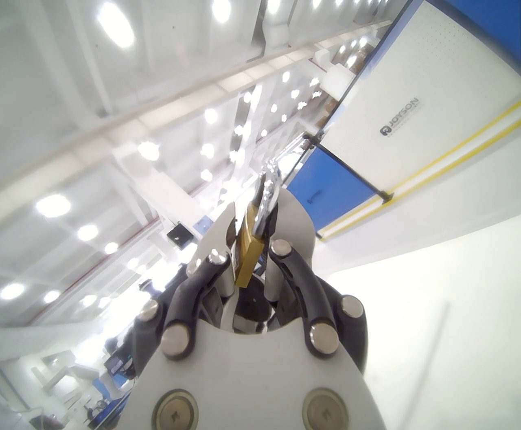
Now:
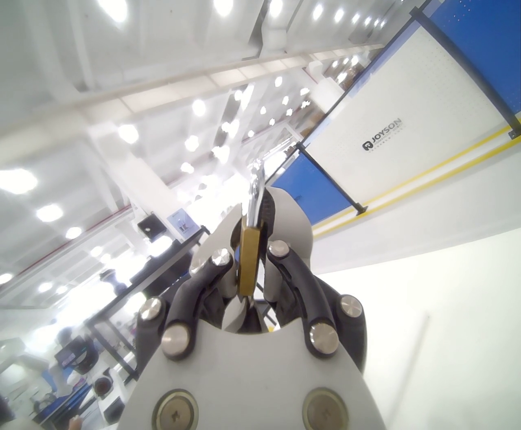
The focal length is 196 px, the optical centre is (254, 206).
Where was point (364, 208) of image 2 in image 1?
[390, 195]
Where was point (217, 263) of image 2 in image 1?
moved
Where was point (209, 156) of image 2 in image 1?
[226, 161]
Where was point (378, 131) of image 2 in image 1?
[395, 114]
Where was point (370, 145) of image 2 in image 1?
[388, 130]
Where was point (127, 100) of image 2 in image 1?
[144, 119]
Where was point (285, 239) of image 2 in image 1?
moved
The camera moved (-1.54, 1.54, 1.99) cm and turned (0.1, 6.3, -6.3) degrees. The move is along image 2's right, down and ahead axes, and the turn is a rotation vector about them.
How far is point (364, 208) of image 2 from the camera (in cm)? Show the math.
Same point in image 1: (390, 195)
Lens distortion: too large to triangulate
Depth ≈ 237.3 cm
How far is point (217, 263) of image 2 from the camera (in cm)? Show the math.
Same point in image 1: it moved, so can't triangulate
Depth ≈ 10.0 cm
